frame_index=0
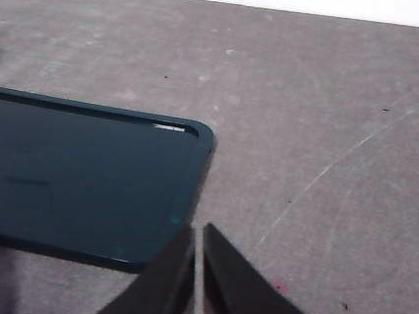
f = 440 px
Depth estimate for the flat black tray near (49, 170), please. 0.320 m
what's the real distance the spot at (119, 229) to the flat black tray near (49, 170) 0.081 m
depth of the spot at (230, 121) 0.399 m
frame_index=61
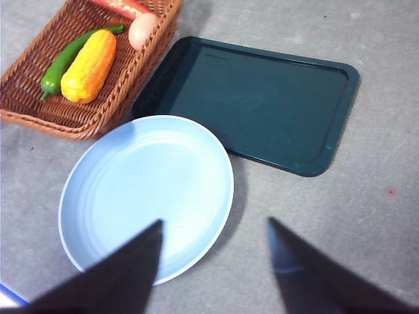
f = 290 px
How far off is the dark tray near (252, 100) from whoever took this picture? 0.374 m
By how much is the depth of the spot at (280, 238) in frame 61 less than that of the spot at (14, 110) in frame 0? 0.281 m
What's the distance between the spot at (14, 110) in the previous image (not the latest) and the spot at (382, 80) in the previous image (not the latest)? 0.379 m
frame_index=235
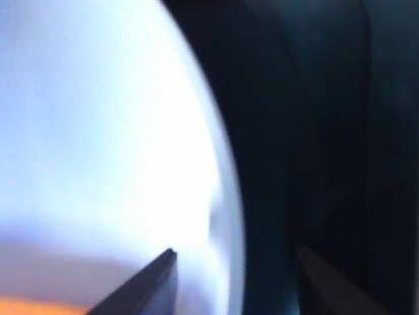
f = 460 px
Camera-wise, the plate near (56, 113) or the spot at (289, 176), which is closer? The spot at (289, 176)
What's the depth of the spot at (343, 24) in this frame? 0.108 m
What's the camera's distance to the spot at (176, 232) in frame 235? 0.135 m
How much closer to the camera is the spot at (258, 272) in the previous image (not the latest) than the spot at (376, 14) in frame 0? 0.366 m
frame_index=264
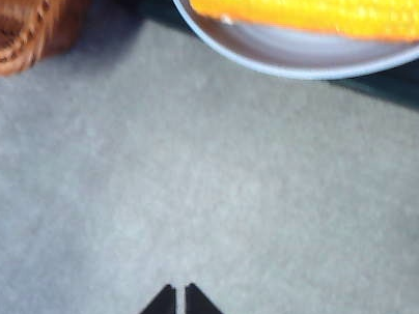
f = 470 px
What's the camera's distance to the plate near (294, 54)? 0.253 m
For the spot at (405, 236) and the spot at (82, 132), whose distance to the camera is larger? The spot at (82, 132)
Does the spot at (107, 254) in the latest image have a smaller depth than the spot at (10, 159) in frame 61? Yes
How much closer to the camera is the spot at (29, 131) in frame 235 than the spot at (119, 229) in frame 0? 0.116 m
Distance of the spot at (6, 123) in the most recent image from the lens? 0.334 m
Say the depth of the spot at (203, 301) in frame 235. 0.129 m
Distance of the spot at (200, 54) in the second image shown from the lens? 0.432 m
